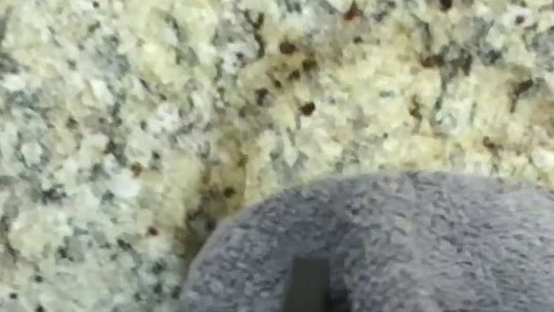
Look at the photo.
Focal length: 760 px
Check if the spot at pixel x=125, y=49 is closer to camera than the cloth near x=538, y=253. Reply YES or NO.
NO

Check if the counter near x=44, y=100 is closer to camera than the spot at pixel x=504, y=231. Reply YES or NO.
NO

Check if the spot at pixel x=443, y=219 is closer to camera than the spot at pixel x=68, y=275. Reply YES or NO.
YES

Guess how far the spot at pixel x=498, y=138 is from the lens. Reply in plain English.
The image puts the spot at pixel x=498, y=138 at a depth of 221 millimetres.

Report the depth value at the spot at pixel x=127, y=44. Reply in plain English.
Looking through the camera, the spot at pixel x=127, y=44 is about 253 millimetres away.

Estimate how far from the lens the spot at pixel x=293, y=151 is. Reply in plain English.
The spot at pixel x=293, y=151 sits 237 millimetres from the camera.

